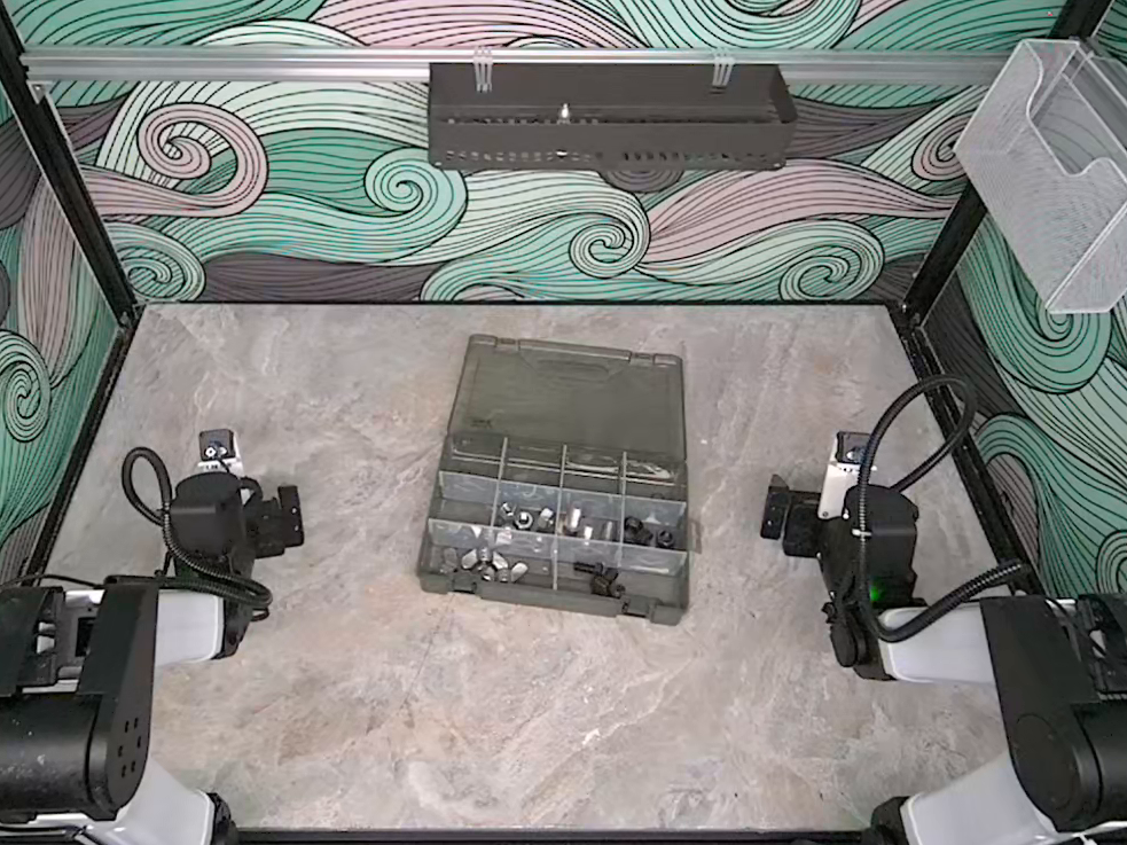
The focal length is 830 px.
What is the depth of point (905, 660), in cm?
65.8
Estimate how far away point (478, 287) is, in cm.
125.6
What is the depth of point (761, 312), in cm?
124.8
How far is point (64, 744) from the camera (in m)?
0.449
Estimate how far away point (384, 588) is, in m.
0.952
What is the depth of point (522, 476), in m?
1.047
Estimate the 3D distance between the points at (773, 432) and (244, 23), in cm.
81.7
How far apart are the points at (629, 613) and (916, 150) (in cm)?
70.6
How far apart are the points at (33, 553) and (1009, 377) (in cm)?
125.2
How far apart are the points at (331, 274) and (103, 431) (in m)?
0.376
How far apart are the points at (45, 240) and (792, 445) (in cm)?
100.0
